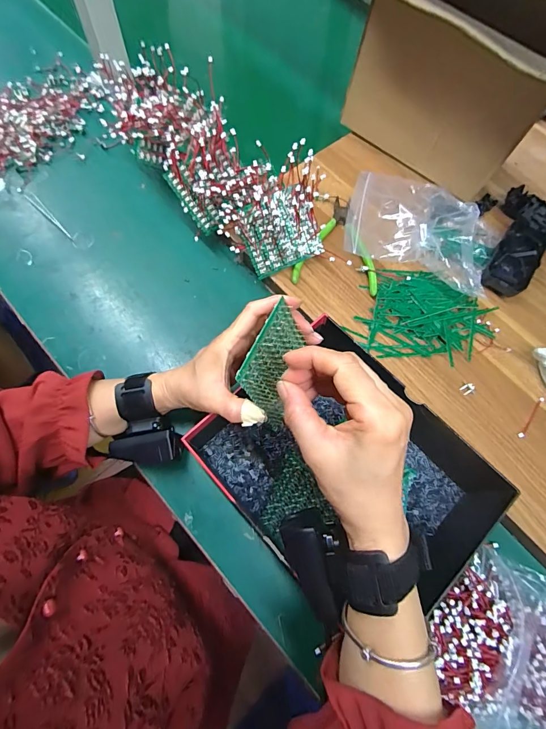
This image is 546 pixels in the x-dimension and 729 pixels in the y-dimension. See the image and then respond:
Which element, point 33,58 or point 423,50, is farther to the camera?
point 33,58

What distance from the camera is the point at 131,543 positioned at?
0.337m

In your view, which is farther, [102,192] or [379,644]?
[102,192]

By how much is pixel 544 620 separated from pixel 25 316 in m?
0.644

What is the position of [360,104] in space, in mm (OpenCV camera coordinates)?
(123, -364, 500)

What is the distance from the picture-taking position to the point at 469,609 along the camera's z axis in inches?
13.41

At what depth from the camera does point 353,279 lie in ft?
1.474

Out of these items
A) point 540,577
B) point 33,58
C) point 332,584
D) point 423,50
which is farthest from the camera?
point 33,58

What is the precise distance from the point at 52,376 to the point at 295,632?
345 millimetres

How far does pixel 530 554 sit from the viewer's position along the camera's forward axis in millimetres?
377

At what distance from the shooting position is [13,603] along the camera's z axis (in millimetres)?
213

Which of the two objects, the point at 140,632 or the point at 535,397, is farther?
the point at 535,397

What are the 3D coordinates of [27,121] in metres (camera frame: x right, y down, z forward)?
(-0.360, -0.357, 0.523)

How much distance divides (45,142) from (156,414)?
1.515ft

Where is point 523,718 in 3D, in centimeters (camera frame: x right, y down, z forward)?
(21.8, 30.8, 31.0)

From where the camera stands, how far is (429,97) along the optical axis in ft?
1.458

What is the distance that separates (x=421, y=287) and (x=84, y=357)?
41.5cm

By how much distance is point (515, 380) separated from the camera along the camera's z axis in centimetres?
41.5

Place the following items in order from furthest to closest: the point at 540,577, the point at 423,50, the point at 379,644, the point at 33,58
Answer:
1. the point at 33,58
2. the point at 423,50
3. the point at 540,577
4. the point at 379,644

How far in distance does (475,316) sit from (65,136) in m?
0.629

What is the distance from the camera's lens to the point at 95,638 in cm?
23.1

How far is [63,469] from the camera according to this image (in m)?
0.375

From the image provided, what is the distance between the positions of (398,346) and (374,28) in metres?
0.372
